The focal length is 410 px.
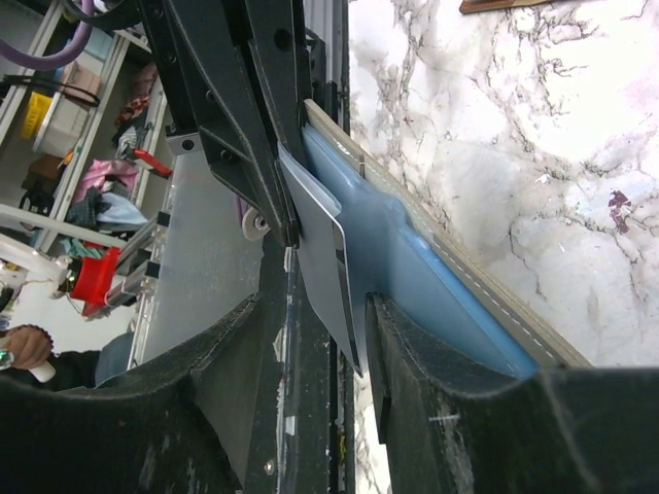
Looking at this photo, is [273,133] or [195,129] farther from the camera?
[195,129]

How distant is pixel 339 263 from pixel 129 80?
10.493 feet

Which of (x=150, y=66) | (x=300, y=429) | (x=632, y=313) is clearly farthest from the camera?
(x=150, y=66)

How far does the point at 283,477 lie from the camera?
0.354 meters

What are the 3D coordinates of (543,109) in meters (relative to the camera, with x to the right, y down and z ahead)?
(0.143, -0.095, 0.271)

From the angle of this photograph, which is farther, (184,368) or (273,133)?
(273,133)

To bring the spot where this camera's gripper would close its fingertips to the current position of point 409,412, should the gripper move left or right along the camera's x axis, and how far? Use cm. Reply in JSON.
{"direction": "right", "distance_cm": 2.0}

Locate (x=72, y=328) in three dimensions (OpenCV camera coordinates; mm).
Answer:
(-1089, 330, 1671)

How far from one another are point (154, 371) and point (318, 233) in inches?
2.98

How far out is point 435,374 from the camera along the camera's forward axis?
7.6cm

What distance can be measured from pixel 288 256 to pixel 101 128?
95.41 inches

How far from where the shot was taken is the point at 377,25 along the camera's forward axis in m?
0.466

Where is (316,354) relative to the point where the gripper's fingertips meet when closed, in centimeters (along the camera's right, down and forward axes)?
(-0.9, 7.7, 22.5)

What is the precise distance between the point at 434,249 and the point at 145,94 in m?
3.036

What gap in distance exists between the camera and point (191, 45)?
153 millimetres

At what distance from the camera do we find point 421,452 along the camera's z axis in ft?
0.211

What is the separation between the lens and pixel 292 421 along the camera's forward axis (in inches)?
14.53

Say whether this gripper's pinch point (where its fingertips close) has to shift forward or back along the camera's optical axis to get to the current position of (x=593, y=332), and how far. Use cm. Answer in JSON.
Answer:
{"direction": "forward", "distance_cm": 6.1}

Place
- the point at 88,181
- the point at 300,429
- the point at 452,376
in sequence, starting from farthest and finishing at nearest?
the point at 88,181 > the point at 300,429 > the point at 452,376

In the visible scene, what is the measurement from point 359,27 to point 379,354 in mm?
485

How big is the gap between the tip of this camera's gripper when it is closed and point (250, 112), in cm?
7.9

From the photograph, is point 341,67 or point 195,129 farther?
point 341,67

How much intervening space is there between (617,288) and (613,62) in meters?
0.143

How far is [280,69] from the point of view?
0.162 m

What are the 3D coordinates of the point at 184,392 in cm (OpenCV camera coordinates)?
(-2.6, 2.5, 7.1)

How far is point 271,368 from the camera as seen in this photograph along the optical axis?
414 millimetres

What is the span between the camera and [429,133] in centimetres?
34.7
